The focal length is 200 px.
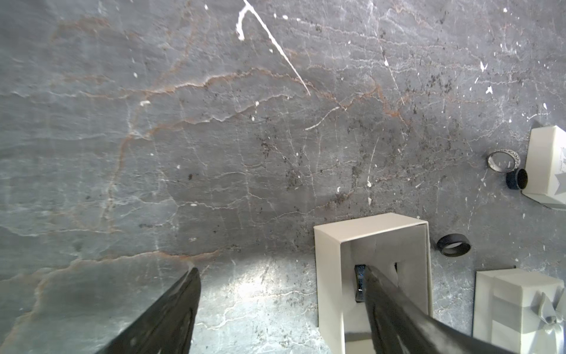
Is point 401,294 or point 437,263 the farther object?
point 437,263

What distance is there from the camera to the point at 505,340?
0.576 feet

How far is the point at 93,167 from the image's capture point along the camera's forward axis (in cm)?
10.3

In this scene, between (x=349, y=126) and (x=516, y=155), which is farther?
(x=516, y=155)

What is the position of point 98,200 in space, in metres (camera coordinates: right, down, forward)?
(-0.097, 0.016, 0.104)

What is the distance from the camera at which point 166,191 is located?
0.114 m

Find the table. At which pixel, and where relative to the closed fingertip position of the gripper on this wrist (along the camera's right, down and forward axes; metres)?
(215, 153), offset (-0.042, -0.060, 0.027)

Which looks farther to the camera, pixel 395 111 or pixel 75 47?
pixel 395 111

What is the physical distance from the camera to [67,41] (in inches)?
3.95

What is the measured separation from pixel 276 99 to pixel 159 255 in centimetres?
11.4

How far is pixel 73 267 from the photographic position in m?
0.100

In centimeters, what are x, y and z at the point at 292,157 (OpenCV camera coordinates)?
(0.7, -0.7, 13.8)

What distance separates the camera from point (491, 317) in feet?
0.605

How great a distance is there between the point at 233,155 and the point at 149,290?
0.280ft

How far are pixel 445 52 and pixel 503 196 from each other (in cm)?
15.8

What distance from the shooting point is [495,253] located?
0.681 feet

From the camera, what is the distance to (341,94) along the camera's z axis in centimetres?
15.1

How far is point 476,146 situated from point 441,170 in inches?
2.18
